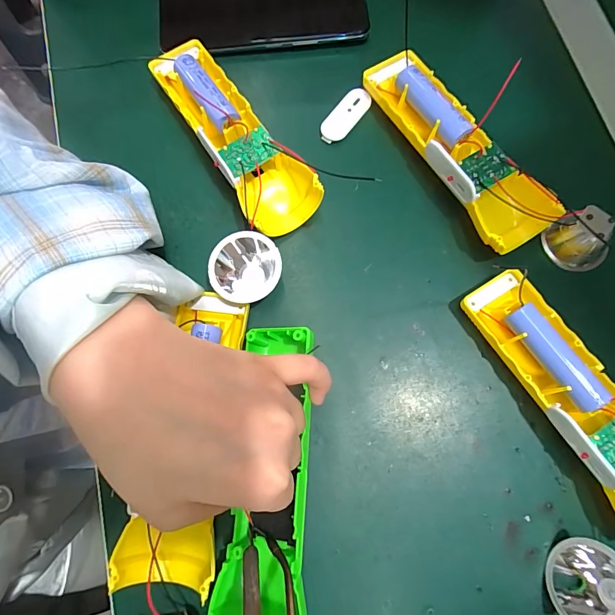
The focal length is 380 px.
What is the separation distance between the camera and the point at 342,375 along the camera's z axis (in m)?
0.241

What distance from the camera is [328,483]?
22.4cm

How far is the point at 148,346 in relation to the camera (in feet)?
0.484

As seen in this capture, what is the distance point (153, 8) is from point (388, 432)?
370 mm

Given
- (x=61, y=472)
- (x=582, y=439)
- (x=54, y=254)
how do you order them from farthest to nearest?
(x=61, y=472) > (x=582, y=439) > (x=54, y=254)

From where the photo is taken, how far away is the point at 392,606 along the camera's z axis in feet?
0.688

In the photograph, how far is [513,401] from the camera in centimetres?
23.6

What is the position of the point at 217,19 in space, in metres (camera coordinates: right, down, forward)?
(-0.081, -0.259, 0.338)

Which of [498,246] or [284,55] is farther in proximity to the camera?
[284,55]

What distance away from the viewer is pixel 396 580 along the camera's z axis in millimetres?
213

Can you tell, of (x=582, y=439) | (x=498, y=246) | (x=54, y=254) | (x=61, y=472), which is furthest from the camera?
(x=61, y=472)

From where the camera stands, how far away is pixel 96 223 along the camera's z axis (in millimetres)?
183

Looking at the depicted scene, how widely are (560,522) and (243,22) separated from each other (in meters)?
0.453

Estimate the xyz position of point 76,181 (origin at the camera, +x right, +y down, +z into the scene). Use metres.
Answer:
(-0.123, -0.067, 0.200)

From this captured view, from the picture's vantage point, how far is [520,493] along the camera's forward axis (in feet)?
0.731

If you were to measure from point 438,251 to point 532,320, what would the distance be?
74mm

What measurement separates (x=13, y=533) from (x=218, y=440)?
0.224m

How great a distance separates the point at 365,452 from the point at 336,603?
0.082 meters

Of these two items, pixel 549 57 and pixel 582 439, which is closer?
pixel 582 439

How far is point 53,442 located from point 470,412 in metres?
0.330

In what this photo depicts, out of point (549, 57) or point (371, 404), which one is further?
point (549, 57)

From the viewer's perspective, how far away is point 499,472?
226 millimetres

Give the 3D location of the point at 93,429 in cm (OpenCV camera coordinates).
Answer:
(-7.8, 4.5, 13.7)
